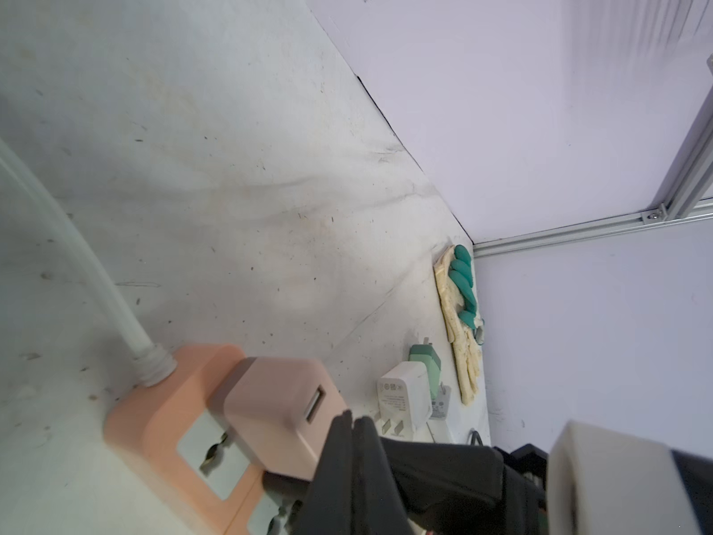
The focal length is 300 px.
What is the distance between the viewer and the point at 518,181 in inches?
20.93

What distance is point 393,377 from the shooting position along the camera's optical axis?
0.28 meters

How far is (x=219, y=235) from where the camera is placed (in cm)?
17.0

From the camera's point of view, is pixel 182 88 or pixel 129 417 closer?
pixel 129 417

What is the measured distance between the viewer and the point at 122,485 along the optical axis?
0.391ft

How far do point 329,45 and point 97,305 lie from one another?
296 mm

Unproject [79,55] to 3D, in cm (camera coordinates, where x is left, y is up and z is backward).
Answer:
(11.8, 8.4, -12.7)

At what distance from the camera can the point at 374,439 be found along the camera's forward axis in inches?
3.19

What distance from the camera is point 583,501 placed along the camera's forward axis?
0.227 ft

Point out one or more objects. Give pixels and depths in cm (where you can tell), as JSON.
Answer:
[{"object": "pink plug", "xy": [278, 417], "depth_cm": 10.4}, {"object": "peach power strip", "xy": [154, 417], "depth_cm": 10.6}, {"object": "dusty marble table", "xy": [213, 185], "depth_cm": 17.1}, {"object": "white cable", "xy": [80, 253]}]

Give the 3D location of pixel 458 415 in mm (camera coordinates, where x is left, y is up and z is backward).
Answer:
(-159, -217, -472)

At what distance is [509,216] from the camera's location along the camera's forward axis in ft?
2.17

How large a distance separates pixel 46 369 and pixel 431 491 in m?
0.16

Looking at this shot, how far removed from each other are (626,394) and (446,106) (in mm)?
650

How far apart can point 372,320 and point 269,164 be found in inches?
6.39

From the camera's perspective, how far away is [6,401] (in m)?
0.10

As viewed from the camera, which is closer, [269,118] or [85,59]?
[85,59]

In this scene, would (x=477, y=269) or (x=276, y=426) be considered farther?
(x=477, y=269)
